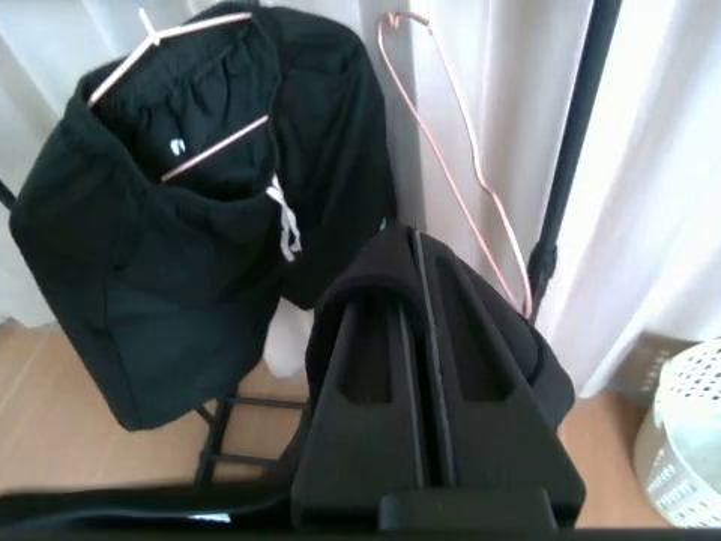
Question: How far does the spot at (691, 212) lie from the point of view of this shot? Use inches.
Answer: The spot at (691, 212) sits about 28.5 inches away.

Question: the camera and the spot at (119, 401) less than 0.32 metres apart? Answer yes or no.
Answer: No.

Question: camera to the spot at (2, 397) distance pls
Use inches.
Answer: I'd say 60.6 inches.

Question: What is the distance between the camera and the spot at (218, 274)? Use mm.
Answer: Looks like 626 millimetres.

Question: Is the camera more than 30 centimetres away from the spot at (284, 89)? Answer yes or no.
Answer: Yes.

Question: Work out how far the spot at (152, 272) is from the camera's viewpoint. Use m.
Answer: Around 0.554 metres.

